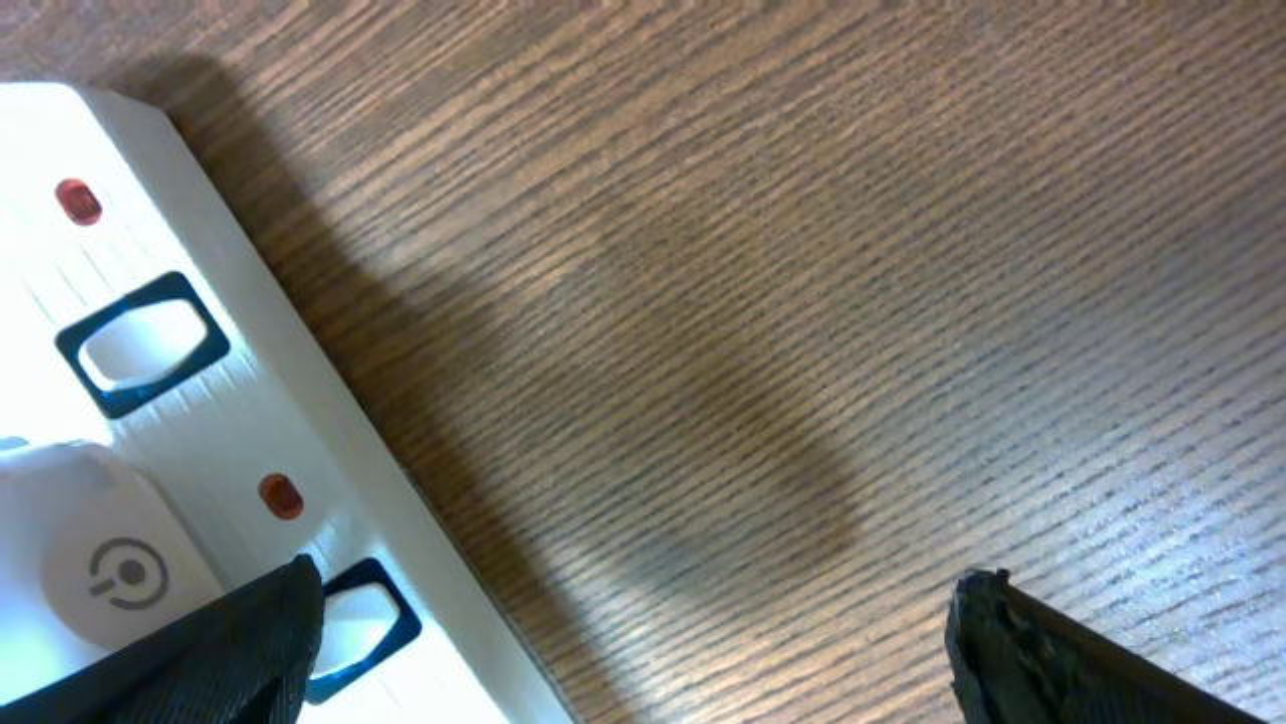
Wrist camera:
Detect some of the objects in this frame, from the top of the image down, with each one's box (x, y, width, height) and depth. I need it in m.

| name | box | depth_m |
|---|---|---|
| white power strip | [0, 84, 569, 638] | 0.102 |
| white power plug | [0, 444, 223, 262] | 0.077 |

